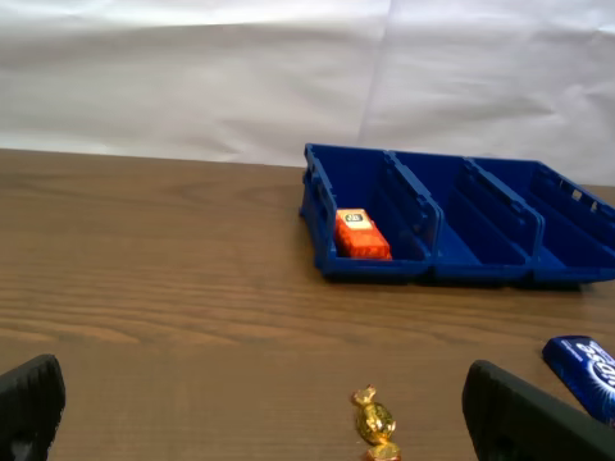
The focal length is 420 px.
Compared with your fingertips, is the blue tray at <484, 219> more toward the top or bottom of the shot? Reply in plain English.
The blue tray at <484, 219> is closer to the top edge than the fingertips.

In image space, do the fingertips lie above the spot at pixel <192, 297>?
No.

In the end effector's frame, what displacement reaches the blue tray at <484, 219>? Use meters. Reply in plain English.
The hand-frame displacement from the fingertips to the blue tray at <484, 219> is 0.224 m to the right, 0.112 m down and 0.346 m forward.

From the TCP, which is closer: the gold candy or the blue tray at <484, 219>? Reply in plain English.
Among the gold candy and the blue tray at <484, 219>, the end effector's fingertips are closer to the gold candy.

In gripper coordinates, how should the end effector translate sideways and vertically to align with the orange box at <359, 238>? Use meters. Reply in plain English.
In gripper coordinates, pointing the fingers straight at the orange box at <359, 238> calls for a shift of 0.078 m to the right and 0.103 m down.

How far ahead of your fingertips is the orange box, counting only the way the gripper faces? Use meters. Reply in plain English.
The axial distance from the jaws to the orange box is 0.275 m.

